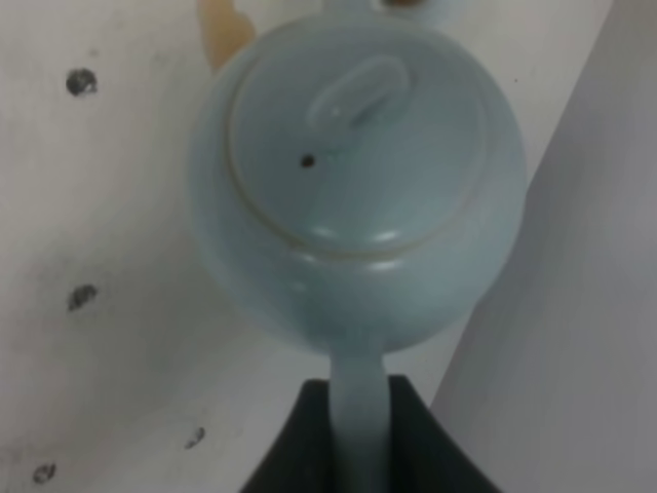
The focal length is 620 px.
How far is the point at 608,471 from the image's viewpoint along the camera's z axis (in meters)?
0.38

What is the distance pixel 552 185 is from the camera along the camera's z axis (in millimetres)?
408

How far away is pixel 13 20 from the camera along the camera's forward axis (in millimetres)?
182

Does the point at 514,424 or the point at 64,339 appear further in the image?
the point at 514,424

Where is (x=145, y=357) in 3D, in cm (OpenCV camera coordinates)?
(-7.9, 4.7, 26.8)

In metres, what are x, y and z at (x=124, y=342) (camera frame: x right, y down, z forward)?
(-0.085, 0.039, 0.258)

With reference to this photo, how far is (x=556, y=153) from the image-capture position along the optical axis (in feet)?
1.32

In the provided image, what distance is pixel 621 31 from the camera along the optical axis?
0.37m

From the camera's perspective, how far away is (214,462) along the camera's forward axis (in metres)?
0.33

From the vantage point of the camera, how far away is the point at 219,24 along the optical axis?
0.22 meters

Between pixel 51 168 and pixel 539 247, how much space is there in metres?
0.31

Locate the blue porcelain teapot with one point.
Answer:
(350, 185)

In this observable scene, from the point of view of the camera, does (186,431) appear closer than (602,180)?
Yes

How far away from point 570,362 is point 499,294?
0.212ft

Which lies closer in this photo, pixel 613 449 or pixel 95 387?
pixel 95 387

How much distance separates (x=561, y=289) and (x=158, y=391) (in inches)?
10.24

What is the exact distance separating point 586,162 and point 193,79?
0.27 m

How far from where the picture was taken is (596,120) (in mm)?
386
